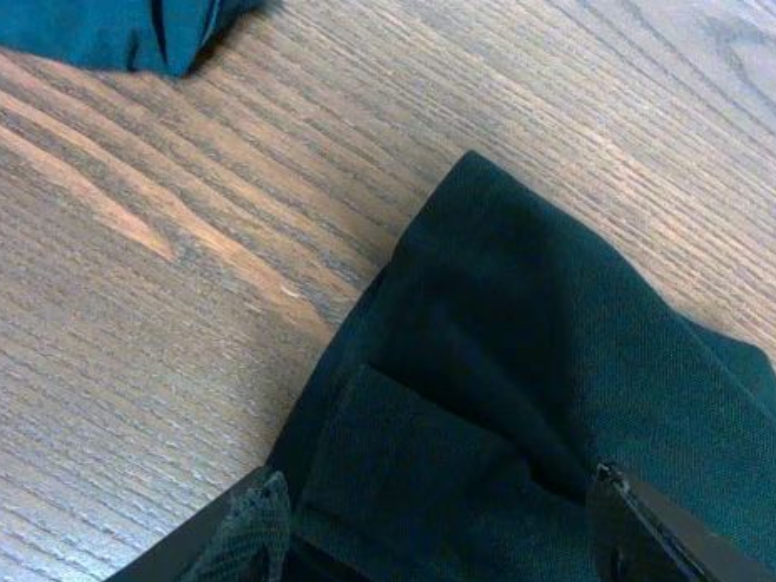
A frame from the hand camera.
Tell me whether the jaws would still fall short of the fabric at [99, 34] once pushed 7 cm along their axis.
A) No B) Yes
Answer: B
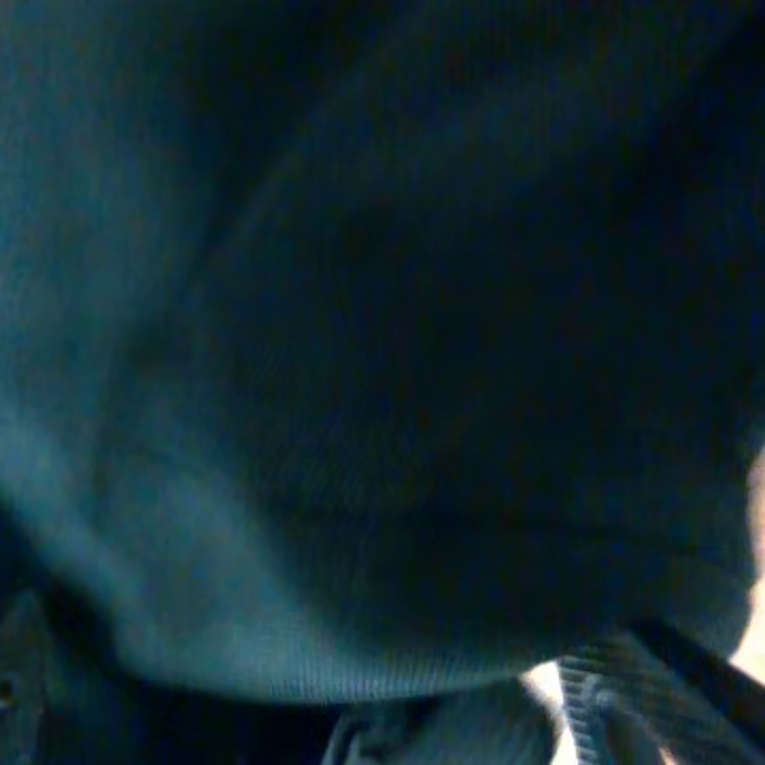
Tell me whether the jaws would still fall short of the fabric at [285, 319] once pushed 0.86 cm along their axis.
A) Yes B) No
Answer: A
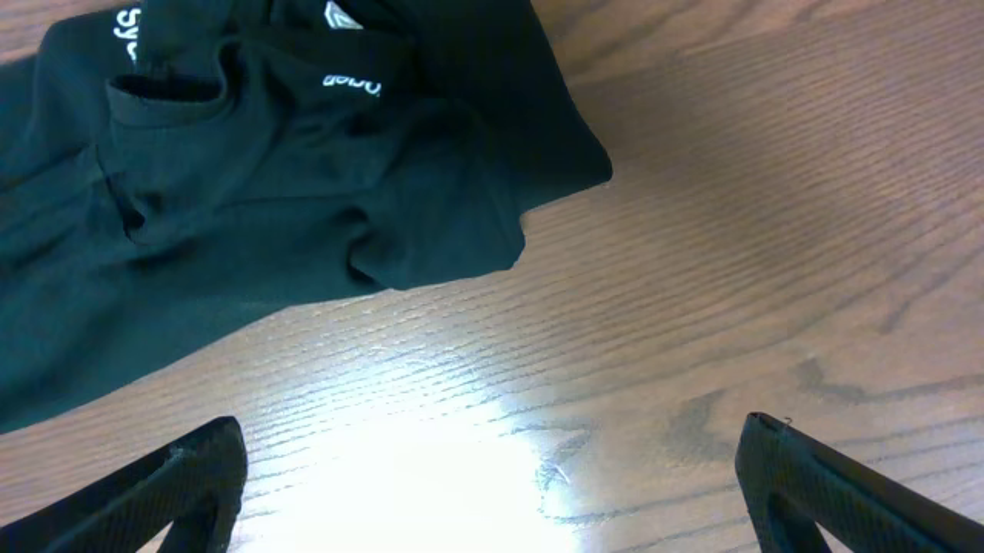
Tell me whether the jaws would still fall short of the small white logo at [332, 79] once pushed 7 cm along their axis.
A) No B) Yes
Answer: B
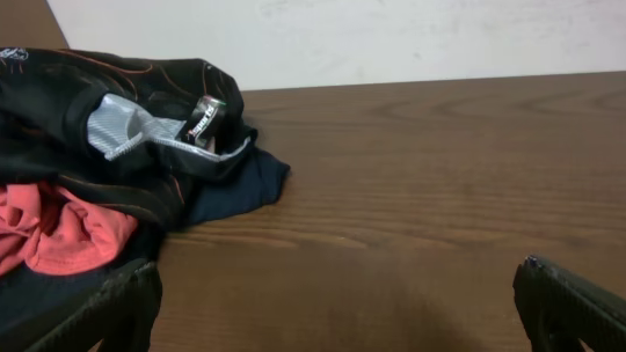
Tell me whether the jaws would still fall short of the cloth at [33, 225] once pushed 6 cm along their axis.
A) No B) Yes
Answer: B
